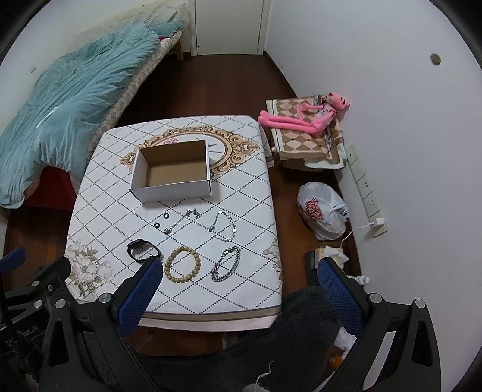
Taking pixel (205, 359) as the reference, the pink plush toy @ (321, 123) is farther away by 46.3 cm.
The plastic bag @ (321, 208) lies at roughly 73.3 cm from the camera.
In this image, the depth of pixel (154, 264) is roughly 9.9 cm.
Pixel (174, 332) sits 63.7 cm from the camera.
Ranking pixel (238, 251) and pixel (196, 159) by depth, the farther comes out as pixel (196, 159).
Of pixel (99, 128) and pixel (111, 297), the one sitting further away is pixel (99, 128).
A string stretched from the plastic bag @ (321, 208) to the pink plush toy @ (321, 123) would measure 39.3 cm.
